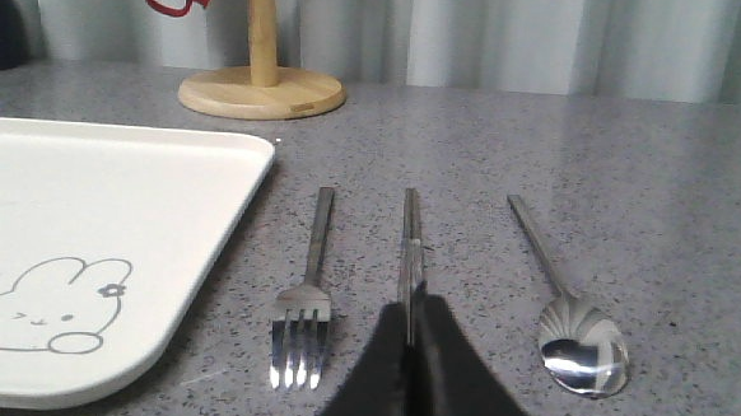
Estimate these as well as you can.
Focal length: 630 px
Query: If you read the photo like a line of English text, does the tray at 120,215 come before or after the middle?
Result: Before.
Query: Suppose two grippers wait at opposite side edges of the image. Which one, right or left, has the longer reach to the tray at 120,215?
Result: Right.
Query: If this photo were printed on thin paper and viewed from the printed side, on which side would the spoon at 581,345 be: right or left?
Result: Right.
Query: To fix the centring error on the spoon at 581,345, should the camera be rotated right or left?
Result: Right.
